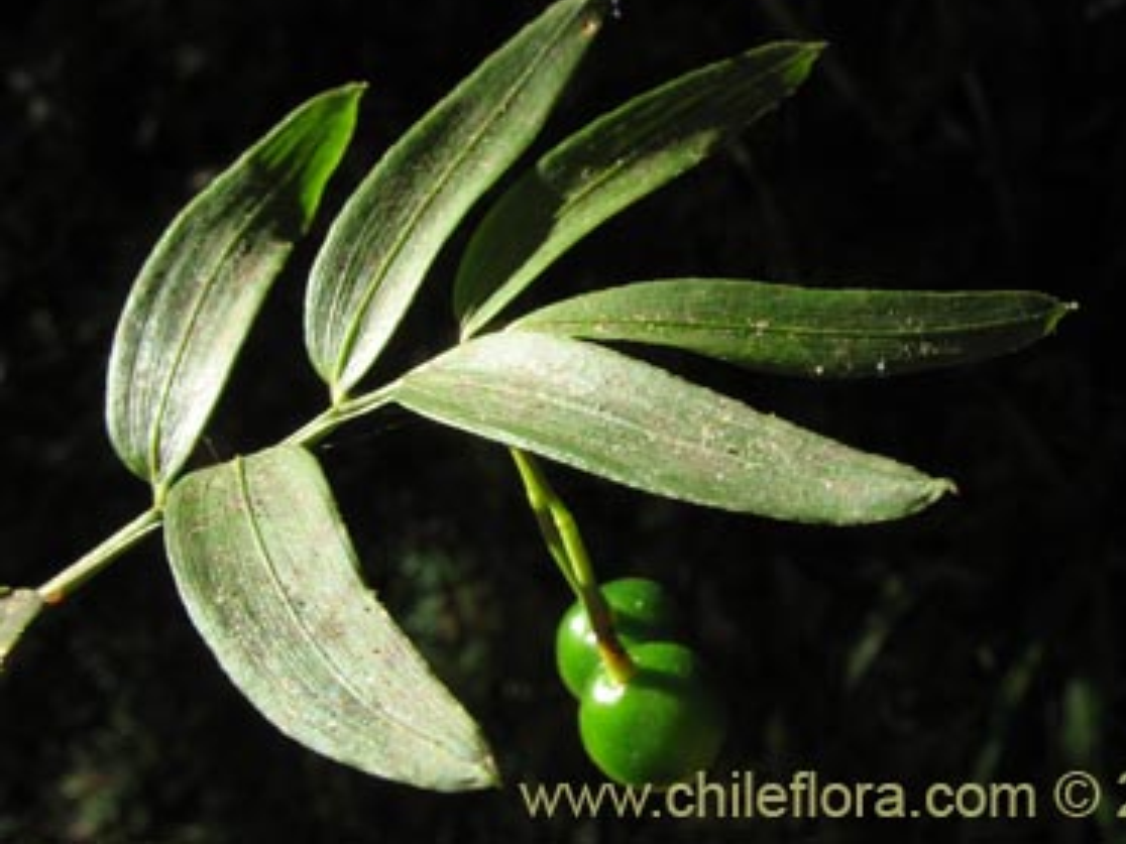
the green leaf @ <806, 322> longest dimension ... 0.03 meters
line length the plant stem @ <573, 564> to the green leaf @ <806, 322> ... 0.02 meters
